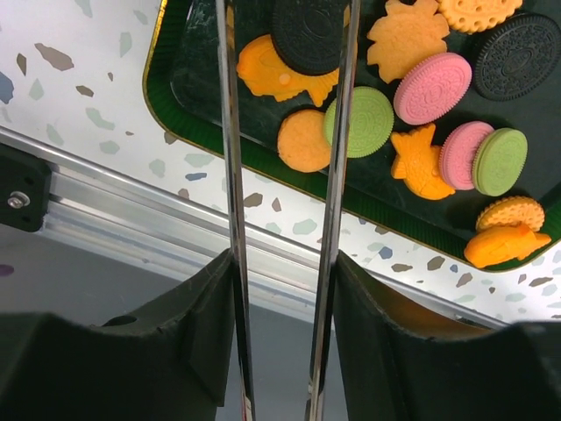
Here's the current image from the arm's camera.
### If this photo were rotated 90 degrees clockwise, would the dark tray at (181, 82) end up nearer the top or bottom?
top

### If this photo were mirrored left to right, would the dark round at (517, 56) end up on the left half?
yes

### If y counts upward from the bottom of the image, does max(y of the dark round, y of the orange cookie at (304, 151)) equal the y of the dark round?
yes

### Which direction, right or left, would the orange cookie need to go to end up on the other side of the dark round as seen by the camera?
right

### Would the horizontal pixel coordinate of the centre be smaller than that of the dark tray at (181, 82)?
no

